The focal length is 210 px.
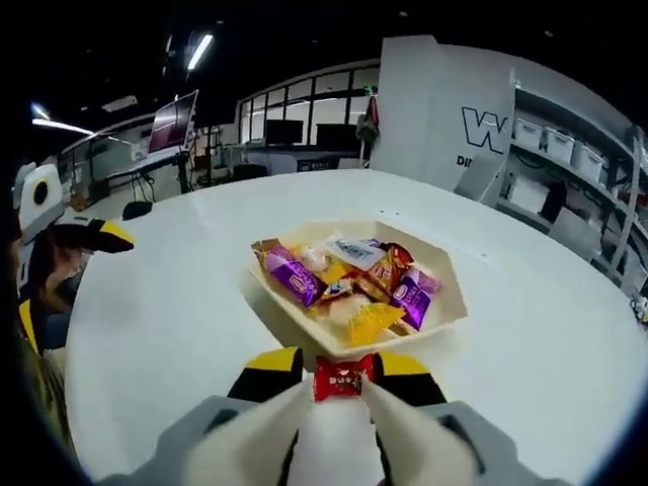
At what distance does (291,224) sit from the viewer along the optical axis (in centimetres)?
35.3

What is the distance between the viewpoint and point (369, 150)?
2.470 metres

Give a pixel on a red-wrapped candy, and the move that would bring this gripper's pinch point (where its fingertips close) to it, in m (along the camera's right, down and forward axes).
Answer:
[340,381], offset (-0.007, 0.026, -0.007)

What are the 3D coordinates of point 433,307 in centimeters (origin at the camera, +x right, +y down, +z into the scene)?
(9.6, 5.0, 18.5)

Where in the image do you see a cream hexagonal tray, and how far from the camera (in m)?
(449,294), 0.183 m

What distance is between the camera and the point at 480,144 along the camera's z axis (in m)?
1.738

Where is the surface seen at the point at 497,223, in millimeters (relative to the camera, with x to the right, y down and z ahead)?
(517, -100, 525)

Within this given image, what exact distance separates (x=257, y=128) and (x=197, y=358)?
5945mm

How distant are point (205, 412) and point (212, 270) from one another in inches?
8.33

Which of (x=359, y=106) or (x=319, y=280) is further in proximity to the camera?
(x=359, y=106)

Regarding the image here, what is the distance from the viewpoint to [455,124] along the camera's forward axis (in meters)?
1.816

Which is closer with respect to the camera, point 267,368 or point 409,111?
point 267,368

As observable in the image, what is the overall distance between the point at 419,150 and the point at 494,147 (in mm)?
912

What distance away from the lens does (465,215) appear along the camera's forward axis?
0.534 m

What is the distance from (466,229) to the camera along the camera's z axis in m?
0.424

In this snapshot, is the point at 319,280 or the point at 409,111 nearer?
the point at 319,280

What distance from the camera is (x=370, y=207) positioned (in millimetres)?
470

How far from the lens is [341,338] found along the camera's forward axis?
0.488 ft

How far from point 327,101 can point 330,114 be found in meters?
0.319
